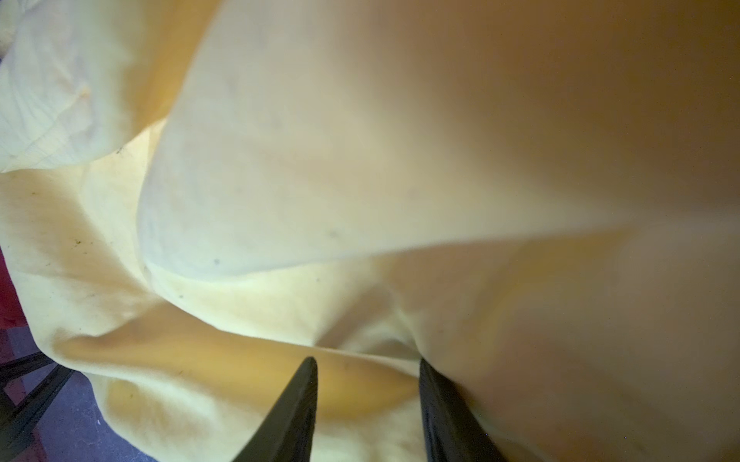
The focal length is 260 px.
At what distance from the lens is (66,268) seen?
146 millimetres

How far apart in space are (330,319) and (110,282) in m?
0.14

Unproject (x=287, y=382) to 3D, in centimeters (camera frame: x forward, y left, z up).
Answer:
(12.4, 3.7, -7.1)

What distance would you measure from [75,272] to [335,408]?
0.540 feet

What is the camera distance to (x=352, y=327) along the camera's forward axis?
4.14 inches

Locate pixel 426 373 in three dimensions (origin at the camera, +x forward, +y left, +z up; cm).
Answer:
(8.3, -1.9, -4.4)

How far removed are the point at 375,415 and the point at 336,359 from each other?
0.082ft

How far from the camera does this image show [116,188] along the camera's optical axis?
0.12 metres

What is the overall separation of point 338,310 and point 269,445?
50mm

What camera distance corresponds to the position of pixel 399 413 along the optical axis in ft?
0.33

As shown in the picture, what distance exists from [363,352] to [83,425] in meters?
0.44

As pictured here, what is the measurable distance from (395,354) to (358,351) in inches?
0.62

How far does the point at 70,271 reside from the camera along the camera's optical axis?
14.7 cm

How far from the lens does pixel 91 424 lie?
29.9 cm

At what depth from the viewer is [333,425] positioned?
0.340 feet

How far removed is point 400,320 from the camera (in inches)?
3.78

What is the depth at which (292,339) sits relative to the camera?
0.12 meters

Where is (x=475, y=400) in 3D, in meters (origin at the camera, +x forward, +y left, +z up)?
(0.078, -0.033, -0.050)
